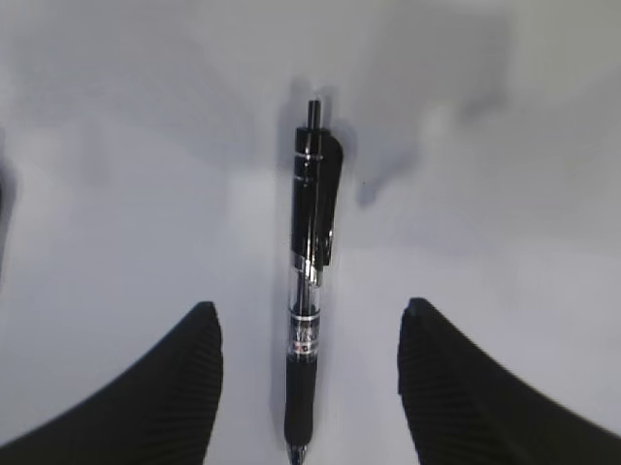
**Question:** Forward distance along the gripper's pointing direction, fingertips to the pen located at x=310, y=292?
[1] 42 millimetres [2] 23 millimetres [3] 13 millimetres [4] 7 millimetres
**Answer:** [1] 42 millimetres

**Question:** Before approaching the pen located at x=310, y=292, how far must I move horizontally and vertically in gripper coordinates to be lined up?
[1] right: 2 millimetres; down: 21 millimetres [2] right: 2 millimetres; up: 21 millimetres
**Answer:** [1] right: 2 millimetres; down: 21 millimetres

